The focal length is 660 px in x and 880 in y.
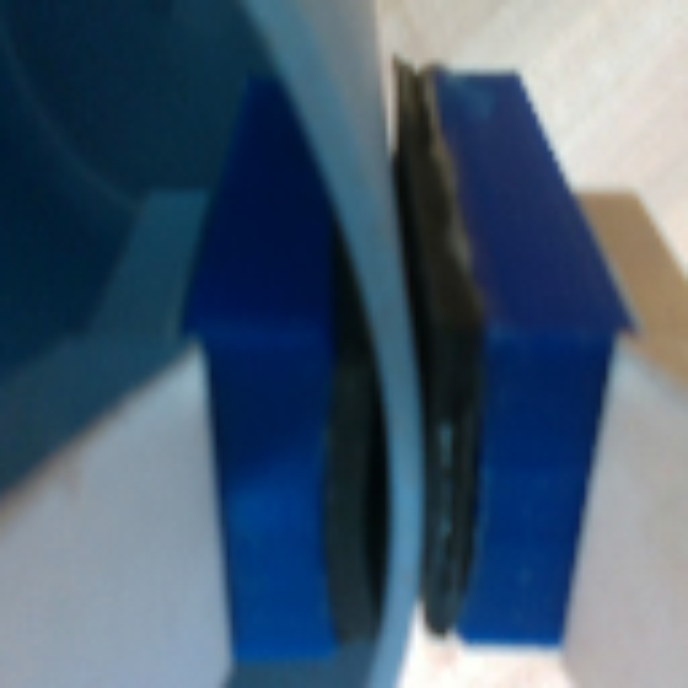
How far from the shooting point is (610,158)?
281 millimetres

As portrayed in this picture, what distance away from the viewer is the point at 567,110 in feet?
0.901

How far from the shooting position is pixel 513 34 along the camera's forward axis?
0.268 m

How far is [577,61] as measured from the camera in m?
0.270

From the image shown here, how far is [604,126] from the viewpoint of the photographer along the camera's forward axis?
0.277 meters

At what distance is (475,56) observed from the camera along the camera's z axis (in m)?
0.270

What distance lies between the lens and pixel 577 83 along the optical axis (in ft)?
0.893

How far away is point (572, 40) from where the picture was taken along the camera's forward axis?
26.8 centimetres

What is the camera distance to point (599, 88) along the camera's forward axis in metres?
0.273
